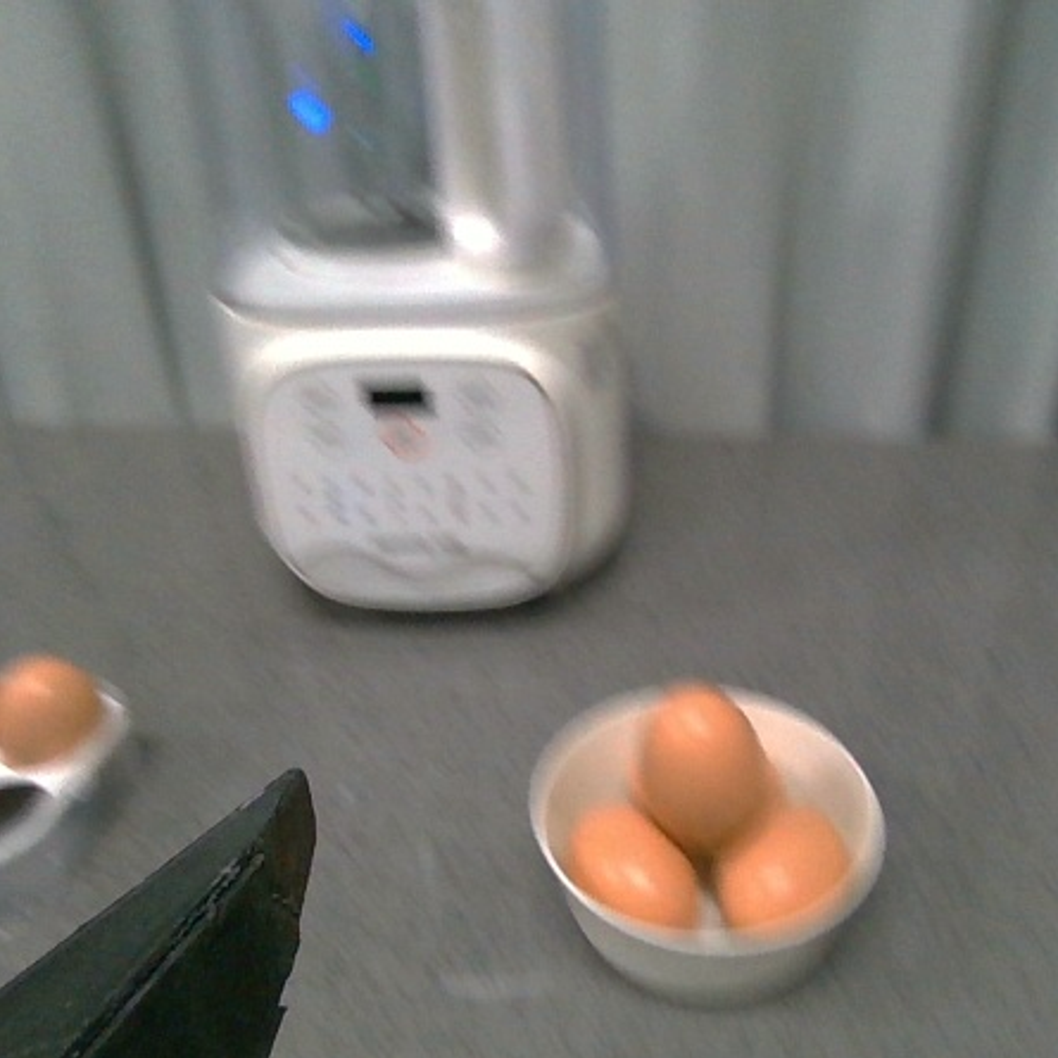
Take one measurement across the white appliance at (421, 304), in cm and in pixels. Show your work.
Real span ≈ 18.4 cm
Endpoints: (225, 339), (607, 272)
Span in pixels = √((607 − 225)² + (339 − 272)²) = 388 px
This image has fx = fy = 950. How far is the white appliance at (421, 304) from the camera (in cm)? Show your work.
Distance from the camera = focal length × real span ÷ span in pixels = 950 × 18.4 ÷ 388 = 45.1 cm
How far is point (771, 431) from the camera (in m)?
0.738
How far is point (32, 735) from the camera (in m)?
0.369
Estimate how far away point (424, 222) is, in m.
0.475
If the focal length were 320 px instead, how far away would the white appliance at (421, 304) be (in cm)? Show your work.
Distance from the camera = focal length × real span ÷ span in pixels = 320 × 18.4 ÷ 388 = 15.2 cm
